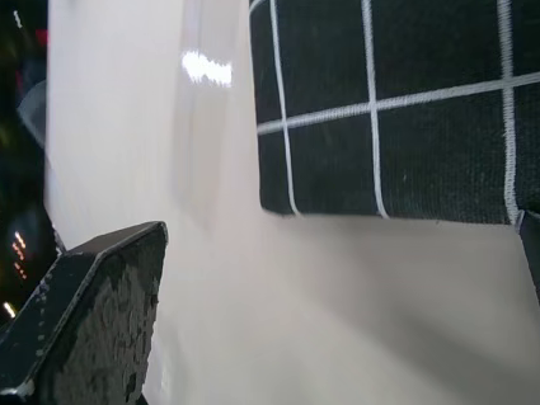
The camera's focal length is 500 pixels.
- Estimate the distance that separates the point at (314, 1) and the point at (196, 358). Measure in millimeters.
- 157 mm
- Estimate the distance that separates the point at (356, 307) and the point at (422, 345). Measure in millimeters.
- 23 mm
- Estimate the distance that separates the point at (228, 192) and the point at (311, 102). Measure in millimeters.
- 69 mm
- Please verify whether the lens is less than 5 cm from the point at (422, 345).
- no
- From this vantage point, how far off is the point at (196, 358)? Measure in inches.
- 8.7 in
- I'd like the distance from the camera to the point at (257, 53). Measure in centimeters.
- 15.5 cm
